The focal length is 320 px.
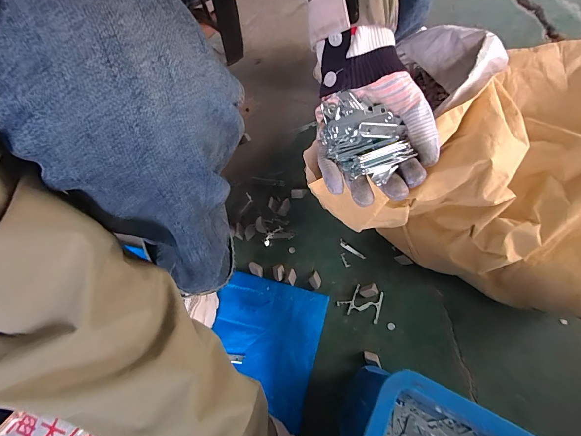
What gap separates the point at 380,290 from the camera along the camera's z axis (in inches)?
21.11

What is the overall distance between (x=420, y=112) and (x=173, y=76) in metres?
0.20

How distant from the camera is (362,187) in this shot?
24.6cm

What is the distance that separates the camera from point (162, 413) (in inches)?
9.84

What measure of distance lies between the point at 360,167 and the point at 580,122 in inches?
19.14

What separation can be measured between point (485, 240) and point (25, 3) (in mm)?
536

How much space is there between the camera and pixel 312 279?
0.54 m

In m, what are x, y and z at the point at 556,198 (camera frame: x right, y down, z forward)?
(0.371, -0.027, 0.446)

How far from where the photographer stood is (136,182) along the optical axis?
16.1 centimetres

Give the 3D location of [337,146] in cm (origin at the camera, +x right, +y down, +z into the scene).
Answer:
(3.9, -5.9, 26.4)

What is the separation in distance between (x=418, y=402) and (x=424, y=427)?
0.03m

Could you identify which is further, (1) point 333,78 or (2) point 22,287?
(1) point 333,78

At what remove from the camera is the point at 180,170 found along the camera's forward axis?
171 millimetres

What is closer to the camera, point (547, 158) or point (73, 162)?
point (73, 162)

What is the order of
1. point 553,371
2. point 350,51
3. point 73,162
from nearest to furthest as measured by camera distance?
point 73,162 < point 350,51 < point 553,371

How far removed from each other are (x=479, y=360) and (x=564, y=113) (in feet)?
1.40

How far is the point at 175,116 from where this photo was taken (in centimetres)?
14.8

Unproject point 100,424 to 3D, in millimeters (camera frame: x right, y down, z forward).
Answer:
(-145, 159, 246)

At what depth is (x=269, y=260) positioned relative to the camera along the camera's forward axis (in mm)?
565

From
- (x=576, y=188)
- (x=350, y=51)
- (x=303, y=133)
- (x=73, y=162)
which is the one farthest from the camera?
(x=303, y=133)

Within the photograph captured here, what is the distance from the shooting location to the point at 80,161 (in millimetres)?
146

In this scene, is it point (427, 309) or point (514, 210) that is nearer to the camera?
point (514, 210)

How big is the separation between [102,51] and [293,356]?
0.47 meters
